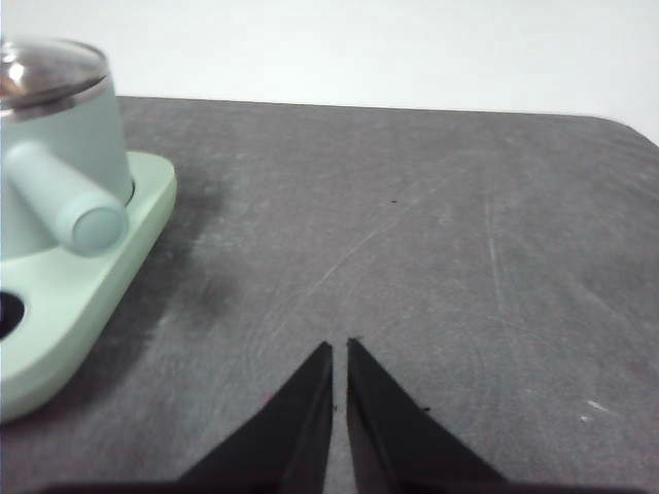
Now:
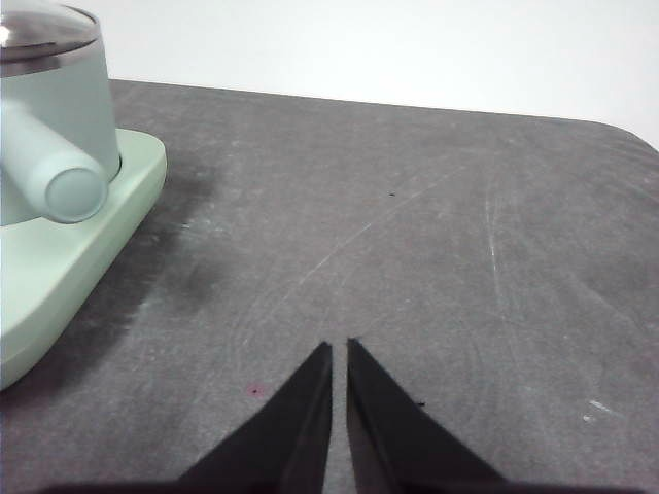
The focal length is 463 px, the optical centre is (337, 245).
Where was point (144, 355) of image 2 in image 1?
[165, 370]
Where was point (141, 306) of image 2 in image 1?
[160, 322]
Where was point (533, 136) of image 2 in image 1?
[532, 135]
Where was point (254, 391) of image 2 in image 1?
hidden
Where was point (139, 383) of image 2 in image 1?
[162, 397]
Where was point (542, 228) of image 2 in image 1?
[540, 230]
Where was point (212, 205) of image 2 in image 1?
[221, 220]
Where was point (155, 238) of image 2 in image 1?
[170, 255]
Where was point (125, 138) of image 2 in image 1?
[136, 162]
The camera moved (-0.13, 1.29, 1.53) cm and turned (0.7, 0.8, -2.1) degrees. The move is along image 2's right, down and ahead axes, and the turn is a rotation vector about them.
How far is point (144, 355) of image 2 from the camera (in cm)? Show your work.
In image 1: (165, 370)
Lens distortion: small
With the camera's turn undone = (165, 370) rotated by (-0.7, -0.8, 2.1) degrees = (152, 370)
Shift in y = 370 - 355 = 15 px
Pixels from centre = 370 - 245 = 125 px
Depth = (focal length × move down - pixels from centre × move ahead) / shift = (463 × 1.29 - 125 × 1.53) / 15 = (597.27 - 191.25) / 15 = 406.02 / 15 = 27.1 cm
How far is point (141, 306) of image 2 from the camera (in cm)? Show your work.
In image 1: (160, 322)
Lens distortion: small
With the camera's turn undone = (160, 322) rotated by (-0.7, -0.8, 2.1) degrees = (149, 322)
Shift in y = 322 - 306 = 16 px
Pixels from centre = 322 - 245 = 77 px
Depth = (focal length × move down - pixels from centre × move ahead) / shift = (463 × 1.29 - 77 × 1.53) / 16 = (597.27 - 117.81) / 16 = 479.46 / 16 = 30.0 cm
